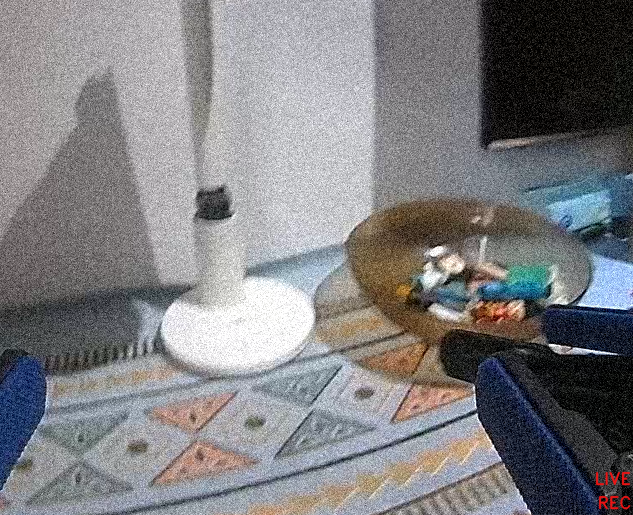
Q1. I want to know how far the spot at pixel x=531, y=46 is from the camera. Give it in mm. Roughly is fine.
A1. 516 millimeters

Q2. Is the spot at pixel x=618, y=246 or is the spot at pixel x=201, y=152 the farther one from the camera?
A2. The spot at pixel x=618, y=246

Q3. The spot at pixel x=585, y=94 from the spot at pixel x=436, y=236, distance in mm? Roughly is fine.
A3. 266 millimeters

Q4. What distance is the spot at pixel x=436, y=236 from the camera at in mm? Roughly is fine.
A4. 643 millimeters

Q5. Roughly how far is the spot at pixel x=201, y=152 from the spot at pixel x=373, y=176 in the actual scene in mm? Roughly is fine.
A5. 240 millimeters

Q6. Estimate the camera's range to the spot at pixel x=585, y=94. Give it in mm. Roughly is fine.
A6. 572 millimeters

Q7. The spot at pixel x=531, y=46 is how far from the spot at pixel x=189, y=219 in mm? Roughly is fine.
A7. 437 millimeters

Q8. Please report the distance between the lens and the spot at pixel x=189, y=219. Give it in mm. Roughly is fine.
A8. 574 millimeters

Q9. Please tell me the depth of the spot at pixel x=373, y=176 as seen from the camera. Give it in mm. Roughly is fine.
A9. 635 millimeters

